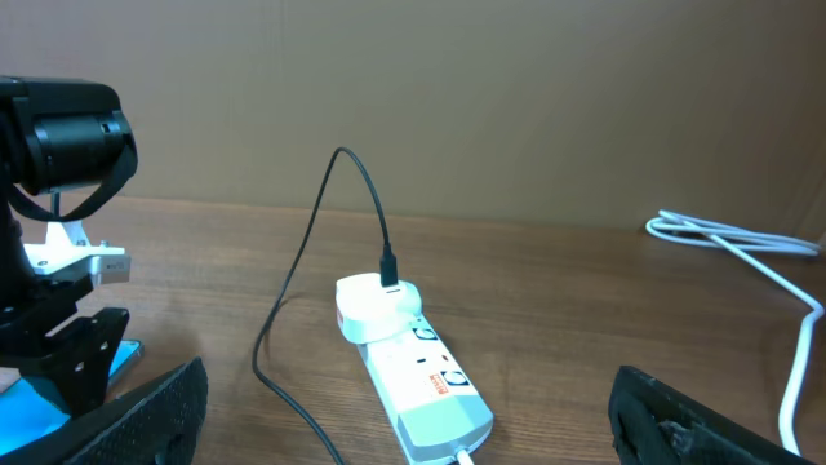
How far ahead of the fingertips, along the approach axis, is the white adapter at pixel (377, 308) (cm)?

21

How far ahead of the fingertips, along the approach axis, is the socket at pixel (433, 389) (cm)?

16

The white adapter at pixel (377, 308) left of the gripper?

yes

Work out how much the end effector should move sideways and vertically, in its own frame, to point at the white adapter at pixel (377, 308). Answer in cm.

left: 3; down: 12

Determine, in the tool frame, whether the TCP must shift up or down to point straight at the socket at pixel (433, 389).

down

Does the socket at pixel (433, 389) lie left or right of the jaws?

right

